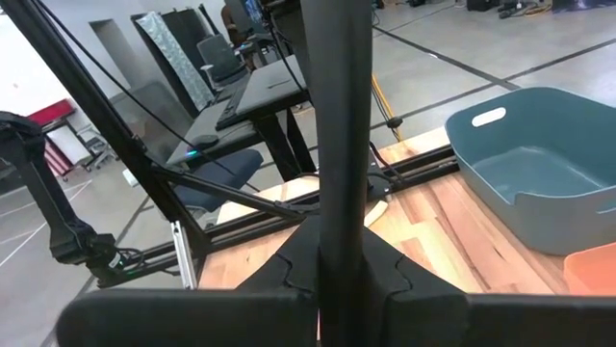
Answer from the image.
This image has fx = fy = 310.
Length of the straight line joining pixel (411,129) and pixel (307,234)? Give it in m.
2.623 meters

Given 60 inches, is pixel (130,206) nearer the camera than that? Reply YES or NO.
NO

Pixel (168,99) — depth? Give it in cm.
205.6 centimeters

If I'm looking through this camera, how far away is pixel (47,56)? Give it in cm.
47.0 centimeters

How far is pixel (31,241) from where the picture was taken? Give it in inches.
139.0 inches

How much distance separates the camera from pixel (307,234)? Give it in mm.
87 millimeters

